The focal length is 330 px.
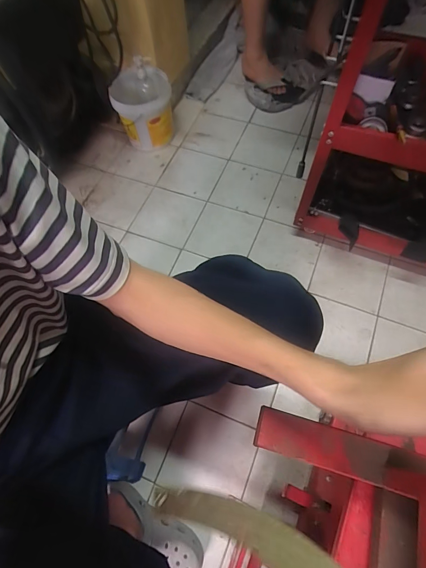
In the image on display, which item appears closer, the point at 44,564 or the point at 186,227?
the point at 44,564

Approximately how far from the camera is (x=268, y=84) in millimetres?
1345

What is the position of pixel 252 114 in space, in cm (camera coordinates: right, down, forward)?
(15.9, -67.7, 130.0)

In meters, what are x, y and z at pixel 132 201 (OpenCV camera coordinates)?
(-0.288, -0.295, 1.170)

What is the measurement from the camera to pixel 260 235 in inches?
42.02

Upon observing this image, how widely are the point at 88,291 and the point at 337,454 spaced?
11.56 inches

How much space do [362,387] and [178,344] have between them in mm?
185

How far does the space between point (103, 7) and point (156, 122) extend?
1.104 feet

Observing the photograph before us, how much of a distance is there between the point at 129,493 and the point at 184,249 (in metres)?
0.679

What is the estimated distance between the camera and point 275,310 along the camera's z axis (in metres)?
0.366

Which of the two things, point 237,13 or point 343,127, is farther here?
point 237,13

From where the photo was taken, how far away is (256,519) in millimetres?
183

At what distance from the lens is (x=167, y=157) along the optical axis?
4.059 feet

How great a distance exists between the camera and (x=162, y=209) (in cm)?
113.4

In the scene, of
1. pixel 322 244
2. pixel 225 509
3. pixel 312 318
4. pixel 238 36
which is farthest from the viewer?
pixel 238 36

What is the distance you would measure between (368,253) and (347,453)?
0.802 m

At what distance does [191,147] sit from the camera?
127.2cm

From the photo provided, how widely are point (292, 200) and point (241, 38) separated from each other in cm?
80.5

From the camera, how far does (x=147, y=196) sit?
45.86 inches

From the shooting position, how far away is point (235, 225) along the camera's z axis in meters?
1.092

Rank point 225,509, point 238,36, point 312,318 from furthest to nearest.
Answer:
point 238,36 > point 312,318 > point 225,509

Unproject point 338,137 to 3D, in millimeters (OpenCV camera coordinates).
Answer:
(262, -306, 682)

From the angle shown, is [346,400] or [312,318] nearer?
[346,400]
